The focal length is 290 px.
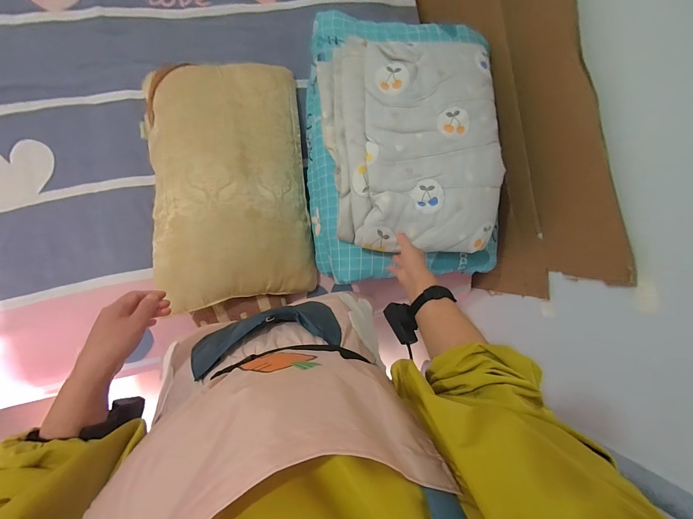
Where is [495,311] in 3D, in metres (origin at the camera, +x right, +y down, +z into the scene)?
(0.503, 0.175, 0.986)

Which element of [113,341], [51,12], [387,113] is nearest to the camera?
[113,341]

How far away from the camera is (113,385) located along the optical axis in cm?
84.5

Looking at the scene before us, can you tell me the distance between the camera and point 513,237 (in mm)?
838

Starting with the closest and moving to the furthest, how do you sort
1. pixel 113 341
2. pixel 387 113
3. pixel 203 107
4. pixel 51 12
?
1. pixel 113 341
2. pixel 387 113
3. pixel 203 107
4. pixel 51 12

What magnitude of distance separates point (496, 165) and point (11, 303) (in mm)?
1239

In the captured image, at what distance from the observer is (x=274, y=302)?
2.655 ft

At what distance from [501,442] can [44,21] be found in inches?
52.77

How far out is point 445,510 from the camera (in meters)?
0.16

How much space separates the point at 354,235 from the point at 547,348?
0.65 m

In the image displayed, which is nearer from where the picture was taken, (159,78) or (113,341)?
(113,341)

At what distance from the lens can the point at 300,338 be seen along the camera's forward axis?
16.17 inches

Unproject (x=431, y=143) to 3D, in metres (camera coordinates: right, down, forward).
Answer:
(0.180, -0.247, 0.619)

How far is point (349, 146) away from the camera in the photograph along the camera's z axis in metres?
0.62

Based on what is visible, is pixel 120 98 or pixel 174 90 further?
pixel 120 98

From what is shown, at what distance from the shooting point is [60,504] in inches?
8.79

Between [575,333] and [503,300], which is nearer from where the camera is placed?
[575,333]

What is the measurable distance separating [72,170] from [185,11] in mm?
553

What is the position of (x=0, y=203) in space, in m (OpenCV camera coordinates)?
(-0.869, -0.141, 0.737)

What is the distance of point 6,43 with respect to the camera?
2.599 feet

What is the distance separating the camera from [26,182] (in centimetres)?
76.0

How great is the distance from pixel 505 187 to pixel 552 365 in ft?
1.68

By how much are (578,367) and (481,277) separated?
0.35 metres
